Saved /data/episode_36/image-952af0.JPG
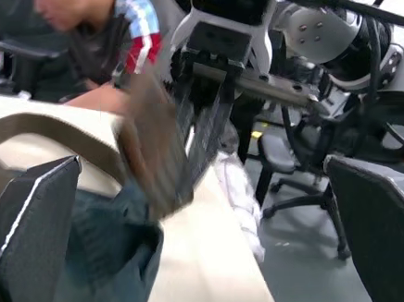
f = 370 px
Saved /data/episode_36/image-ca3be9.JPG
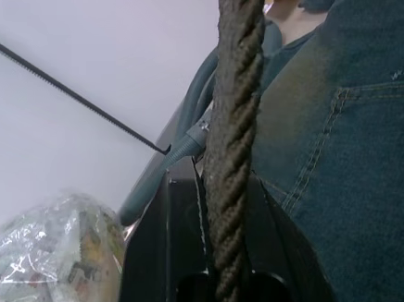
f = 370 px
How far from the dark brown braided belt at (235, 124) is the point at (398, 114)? around 16.3 centimetres
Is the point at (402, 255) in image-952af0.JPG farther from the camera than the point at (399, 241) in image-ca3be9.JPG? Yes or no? no
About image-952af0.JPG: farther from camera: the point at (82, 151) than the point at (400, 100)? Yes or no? yes
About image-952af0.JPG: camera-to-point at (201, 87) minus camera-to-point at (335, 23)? around -8.3 centimetres
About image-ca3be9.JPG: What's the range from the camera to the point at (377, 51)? around 23.8 centimetres
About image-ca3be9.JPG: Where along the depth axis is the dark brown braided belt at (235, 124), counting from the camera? around 6.3 centimetres
